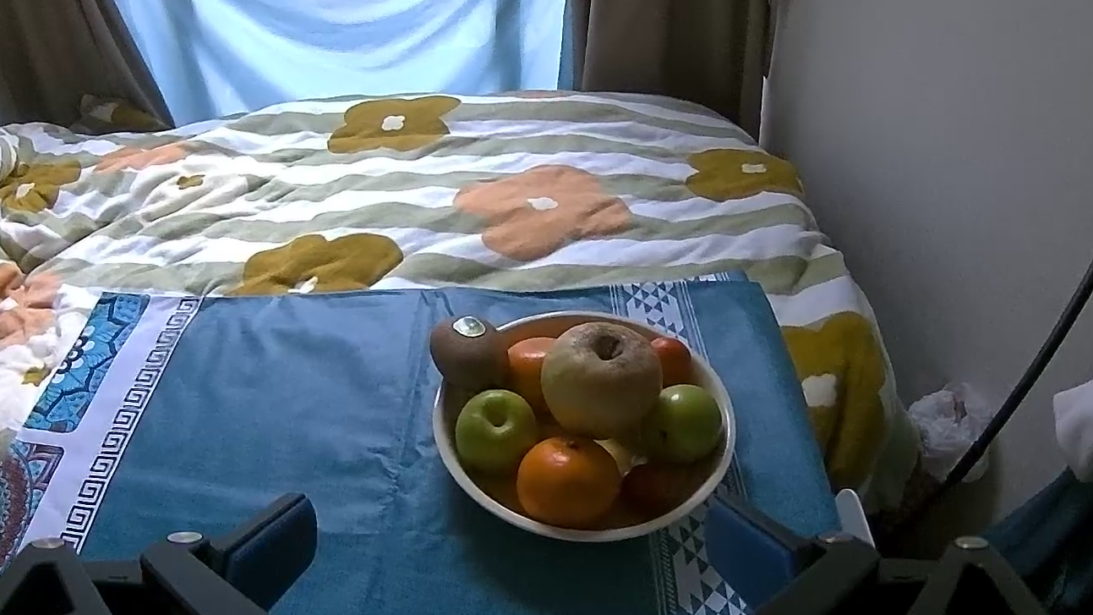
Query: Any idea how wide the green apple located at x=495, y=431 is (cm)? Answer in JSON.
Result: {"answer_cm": 4.7}
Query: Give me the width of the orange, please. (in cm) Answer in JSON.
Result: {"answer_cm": 6.1}
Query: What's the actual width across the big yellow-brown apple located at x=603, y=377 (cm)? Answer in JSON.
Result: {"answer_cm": 7.2}
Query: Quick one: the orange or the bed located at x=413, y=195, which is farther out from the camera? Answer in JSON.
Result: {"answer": "bed"}
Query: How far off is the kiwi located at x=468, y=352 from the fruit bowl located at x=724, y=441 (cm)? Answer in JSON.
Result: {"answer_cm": 17.5}
